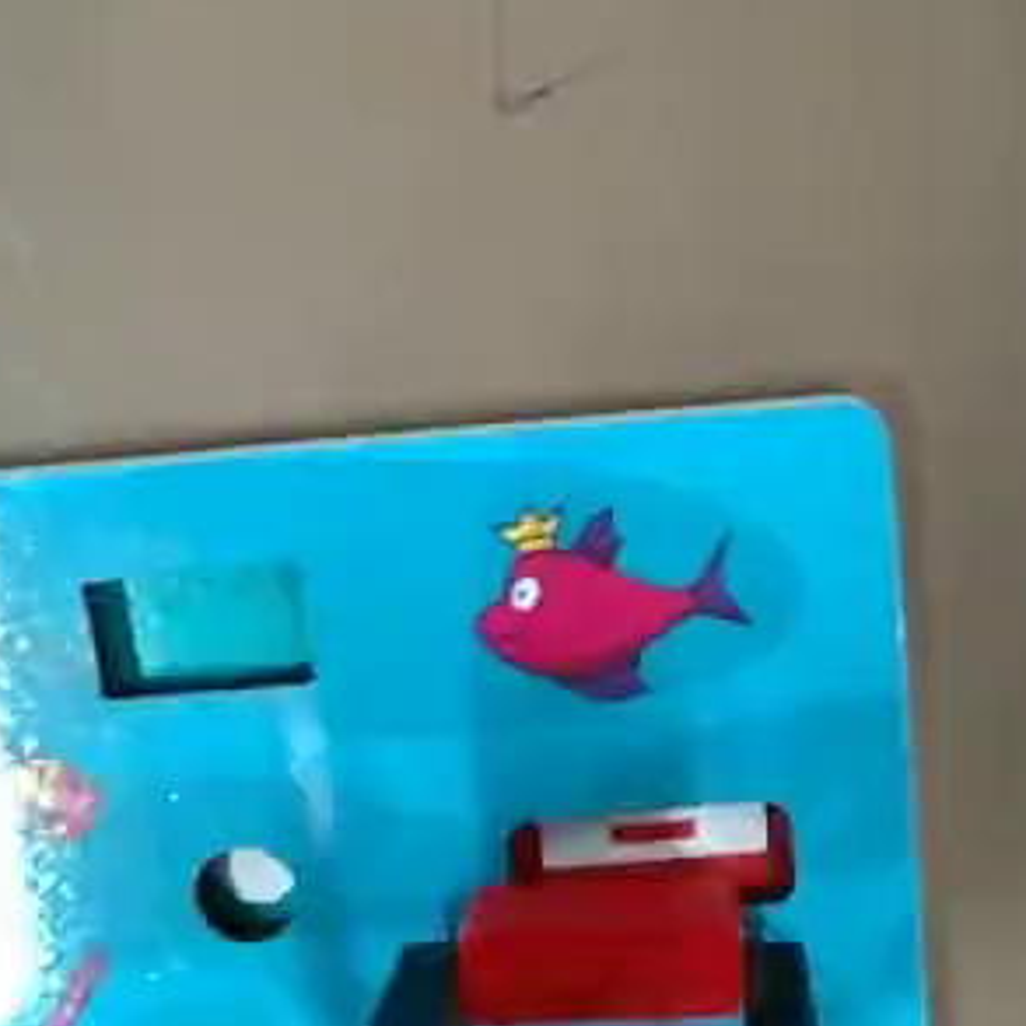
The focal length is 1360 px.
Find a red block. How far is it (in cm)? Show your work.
Position in the image: (600, 950)
Edge pixels: (459, 955), (742, 947)
Apparent size = √((742 - 459)² + (955 - 947)²) = 283 px
True size ≈ 3.1 cm
Depth = focal length · true size / apparent size = 1360 · 3.1 / 283 = 14.9 cm
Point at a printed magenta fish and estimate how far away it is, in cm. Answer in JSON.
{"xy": [579, 625], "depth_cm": 15.6}
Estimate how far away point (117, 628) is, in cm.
15.8
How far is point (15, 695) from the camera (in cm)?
15.9
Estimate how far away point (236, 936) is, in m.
0.165
